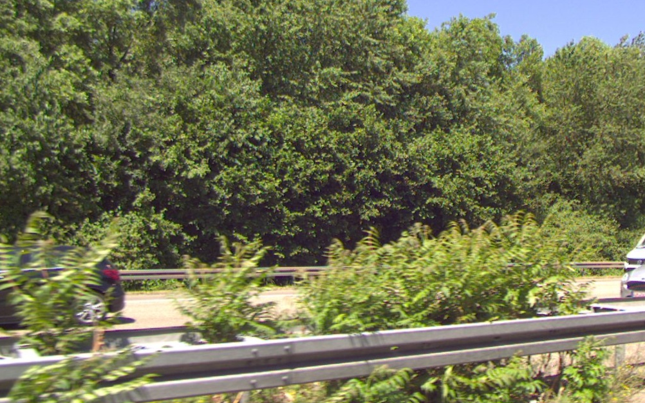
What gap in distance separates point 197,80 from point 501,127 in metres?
21.3

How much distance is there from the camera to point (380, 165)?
100 ft

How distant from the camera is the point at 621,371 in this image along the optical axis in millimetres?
5968

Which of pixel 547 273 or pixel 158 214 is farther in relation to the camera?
pixel 158 214

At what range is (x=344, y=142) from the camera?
30272 millimetres

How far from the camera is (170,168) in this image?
26.7 metres

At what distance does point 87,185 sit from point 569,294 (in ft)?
77.3

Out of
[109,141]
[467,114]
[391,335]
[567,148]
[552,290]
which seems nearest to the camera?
[391,335]

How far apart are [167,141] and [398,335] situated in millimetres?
23422

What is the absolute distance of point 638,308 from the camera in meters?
5.74

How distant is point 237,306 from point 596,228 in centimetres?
3889

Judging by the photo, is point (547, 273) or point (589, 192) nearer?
point (547, 273)

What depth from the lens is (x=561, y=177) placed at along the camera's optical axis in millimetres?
41953

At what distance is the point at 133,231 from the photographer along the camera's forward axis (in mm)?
24730

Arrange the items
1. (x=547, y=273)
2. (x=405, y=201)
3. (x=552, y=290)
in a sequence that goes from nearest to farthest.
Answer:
(x=547, y=273)
(x=552, y=290)
(x=405, y=201)

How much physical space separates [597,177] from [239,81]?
25071 mm

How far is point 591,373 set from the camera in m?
5.18

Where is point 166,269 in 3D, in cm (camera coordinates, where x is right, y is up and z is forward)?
(-118, -50, 488)

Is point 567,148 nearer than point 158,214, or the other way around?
point 158,214

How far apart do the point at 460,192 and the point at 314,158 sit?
25.8 feet

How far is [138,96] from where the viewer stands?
89.2ft

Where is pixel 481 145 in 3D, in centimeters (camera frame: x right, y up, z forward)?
(929, 313, 3648)

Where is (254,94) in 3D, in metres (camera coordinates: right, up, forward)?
(-3.14, 4.78, 30.11)
